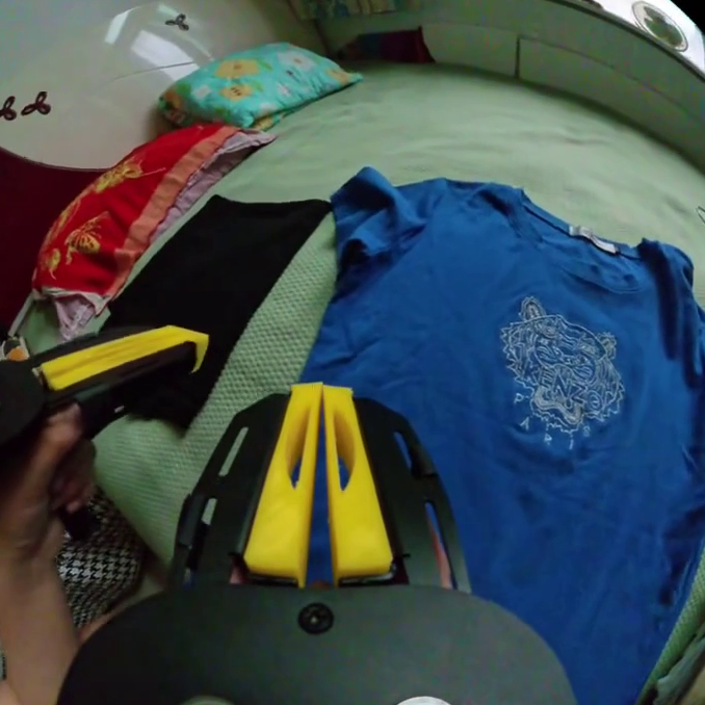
### Find the depth of pixel (222, 421). Use m. Number only.
0.286

### Find the depth of the shirt at (490, 391). Use m. Number only.
0.246

### Find the depth of the black garment at (225, 287). Use m. Number only.
0.357

